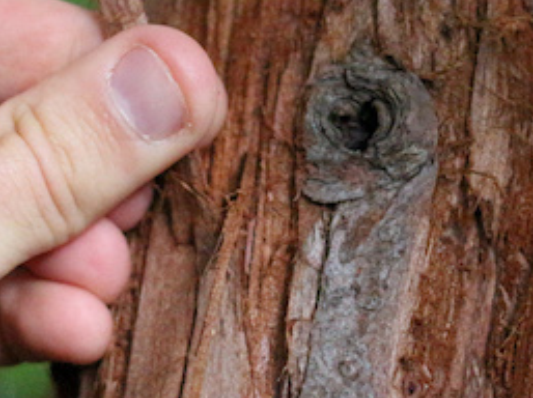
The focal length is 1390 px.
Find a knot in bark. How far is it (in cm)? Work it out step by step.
Location: (366, 129)
Edges: (324, 204), (399, 67)
Span in pixels = sqrt((399 - 324)**2 + (204 - 67)**2) = 156 px
Physical span ~ 3.2 cm
Depth = focal length * physical span / span in pixels = 1390 * 3.2 / 156 = 28.5 cm
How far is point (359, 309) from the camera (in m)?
0.276
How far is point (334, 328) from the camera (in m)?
0.277
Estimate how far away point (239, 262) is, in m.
0.289
